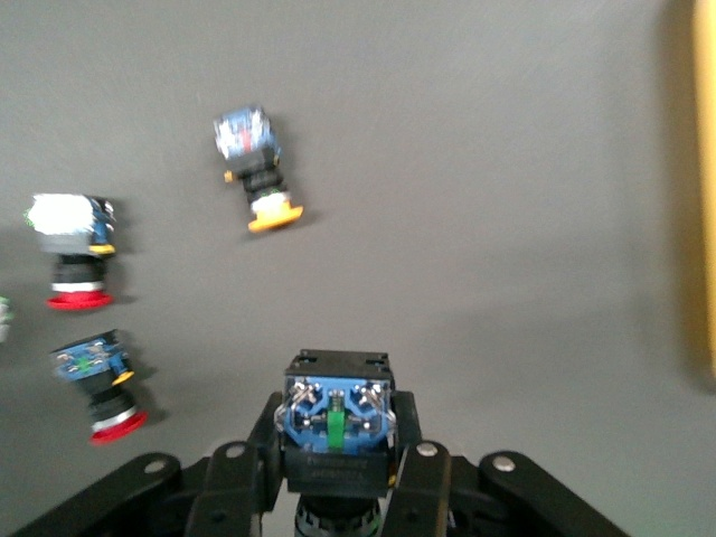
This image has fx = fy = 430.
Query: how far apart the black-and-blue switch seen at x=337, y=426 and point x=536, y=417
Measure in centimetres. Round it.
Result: around 29 centimeters
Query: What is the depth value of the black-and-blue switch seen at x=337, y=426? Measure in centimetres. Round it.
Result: around 13 centimeters
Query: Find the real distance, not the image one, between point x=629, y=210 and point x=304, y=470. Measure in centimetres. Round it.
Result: around 32 centimeters
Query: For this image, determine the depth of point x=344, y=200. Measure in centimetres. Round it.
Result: around 32 centimeters
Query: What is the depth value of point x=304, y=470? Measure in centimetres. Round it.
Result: around 13 centimeters
